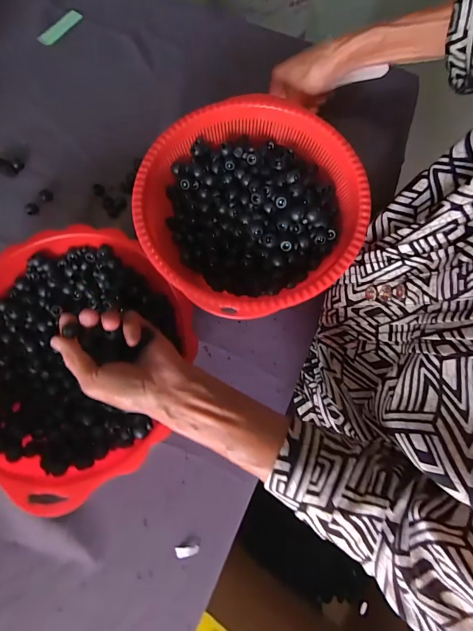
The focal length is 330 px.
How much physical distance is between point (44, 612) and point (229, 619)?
0.321 metres

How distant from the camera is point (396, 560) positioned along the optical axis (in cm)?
25.4

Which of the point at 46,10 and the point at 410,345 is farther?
the point at 46,10

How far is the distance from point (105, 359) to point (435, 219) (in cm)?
29.4

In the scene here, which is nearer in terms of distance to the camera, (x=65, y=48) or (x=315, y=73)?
(x=315, y=73)

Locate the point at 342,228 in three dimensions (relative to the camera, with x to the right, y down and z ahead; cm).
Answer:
(11.0, -9.6, 35.2)

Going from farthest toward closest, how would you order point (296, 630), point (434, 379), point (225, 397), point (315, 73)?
1. point (296, 630)
2. point (315, 73)
3. point (225, 397)
4. point (434, 379)

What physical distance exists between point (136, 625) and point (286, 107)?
54.1 cm

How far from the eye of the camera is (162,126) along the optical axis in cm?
45.9

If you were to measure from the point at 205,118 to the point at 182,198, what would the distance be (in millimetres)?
92

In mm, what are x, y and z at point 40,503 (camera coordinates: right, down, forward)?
(-168, 155, 295)

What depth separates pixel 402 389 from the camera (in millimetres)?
286

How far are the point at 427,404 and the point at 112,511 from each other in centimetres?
32.1

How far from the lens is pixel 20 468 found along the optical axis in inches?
12.15

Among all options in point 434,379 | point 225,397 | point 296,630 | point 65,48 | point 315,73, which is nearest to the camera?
point 434,379

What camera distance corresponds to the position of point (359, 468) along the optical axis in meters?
0.277

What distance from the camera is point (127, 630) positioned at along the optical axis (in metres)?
0.346

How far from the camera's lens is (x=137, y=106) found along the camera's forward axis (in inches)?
18.42

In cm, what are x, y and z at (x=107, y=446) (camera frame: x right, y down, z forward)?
(-12.5, 12.0, 32.8)

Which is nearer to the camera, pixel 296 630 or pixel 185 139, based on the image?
pixel 185 139

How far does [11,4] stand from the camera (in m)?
0.473

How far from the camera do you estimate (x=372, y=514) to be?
0.256 metres

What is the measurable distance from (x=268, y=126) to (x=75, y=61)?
1.117 feet
